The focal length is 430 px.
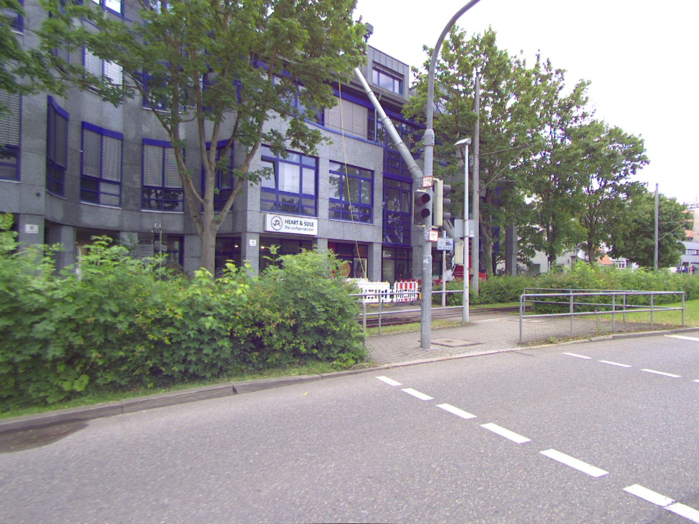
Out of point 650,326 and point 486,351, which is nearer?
point 486,351

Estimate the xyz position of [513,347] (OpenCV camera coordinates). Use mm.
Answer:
(3245, 1627, 8450)

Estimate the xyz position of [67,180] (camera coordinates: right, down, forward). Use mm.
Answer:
(-10459, -2929, 16072)

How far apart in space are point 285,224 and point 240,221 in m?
1.98

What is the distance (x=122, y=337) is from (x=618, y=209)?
128ft

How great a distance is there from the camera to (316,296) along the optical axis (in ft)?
22.2

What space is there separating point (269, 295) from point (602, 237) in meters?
35.0

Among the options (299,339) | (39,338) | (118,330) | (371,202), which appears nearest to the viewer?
(39,338)

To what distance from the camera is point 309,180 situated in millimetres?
23380

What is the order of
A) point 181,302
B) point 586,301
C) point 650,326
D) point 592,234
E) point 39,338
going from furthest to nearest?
point 592,234
point 586,301
point 650,326
point 181,302
point 39,338

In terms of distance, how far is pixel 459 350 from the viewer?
7.98m

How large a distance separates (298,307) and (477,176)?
729 inches

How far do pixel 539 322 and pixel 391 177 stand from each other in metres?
14.2

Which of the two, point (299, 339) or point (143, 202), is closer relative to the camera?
point (299, 339)

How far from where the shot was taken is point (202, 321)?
5299mm

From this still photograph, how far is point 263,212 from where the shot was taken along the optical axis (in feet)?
60.5

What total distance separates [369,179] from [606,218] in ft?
73.9

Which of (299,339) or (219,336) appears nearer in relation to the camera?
(219,336)

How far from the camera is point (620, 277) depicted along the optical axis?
708 inches

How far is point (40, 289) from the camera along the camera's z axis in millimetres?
4357

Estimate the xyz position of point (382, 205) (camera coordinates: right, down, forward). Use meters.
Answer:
(1.84, -3.11, 24.37)

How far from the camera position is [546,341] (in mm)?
9012

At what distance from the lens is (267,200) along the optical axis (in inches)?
739
